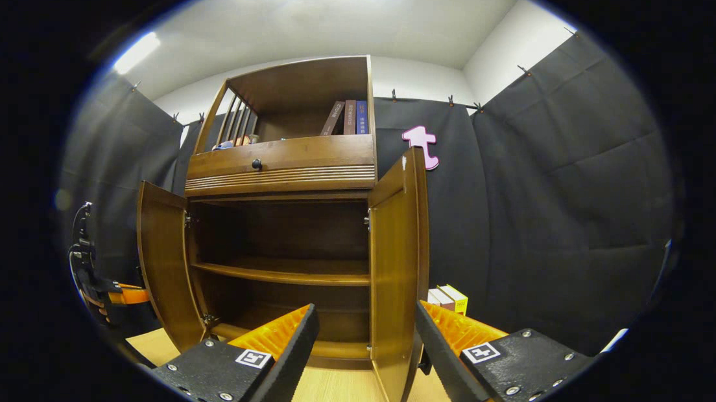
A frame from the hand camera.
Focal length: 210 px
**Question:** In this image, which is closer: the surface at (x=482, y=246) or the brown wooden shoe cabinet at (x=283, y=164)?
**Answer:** the brown wooden shoe cabinet at (x=283, y=164)

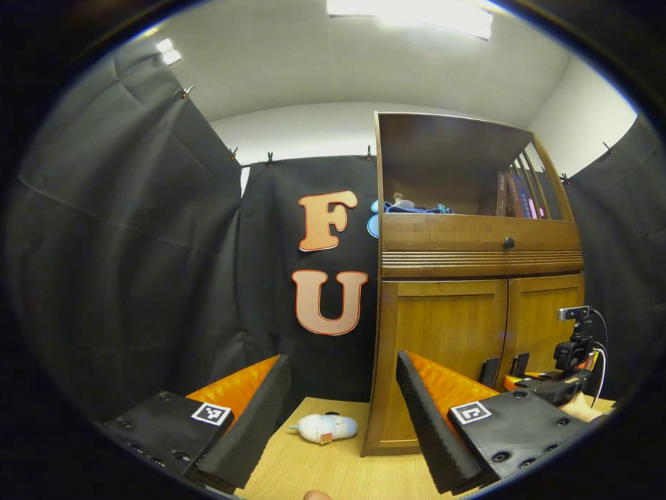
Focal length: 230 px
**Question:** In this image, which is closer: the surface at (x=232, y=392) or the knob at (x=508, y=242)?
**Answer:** the surface at (x=232, y=392)

